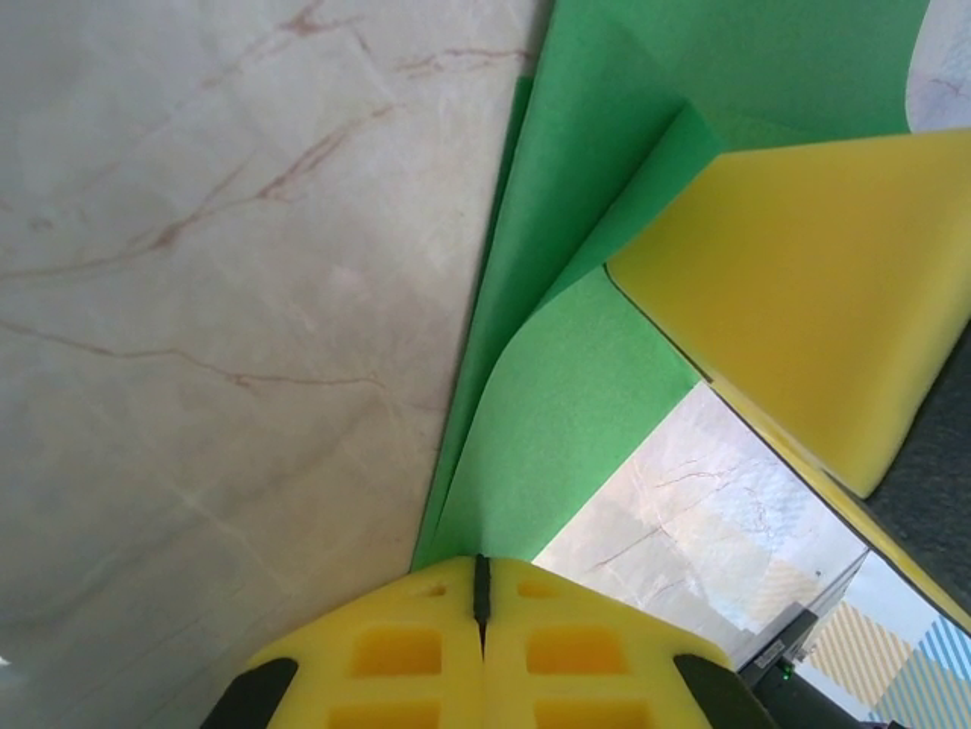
1. Q: how far are the fingertips from the green sheet at pixel x=774, y=72 in metres? Tell me briefly.
About 0.090 m.
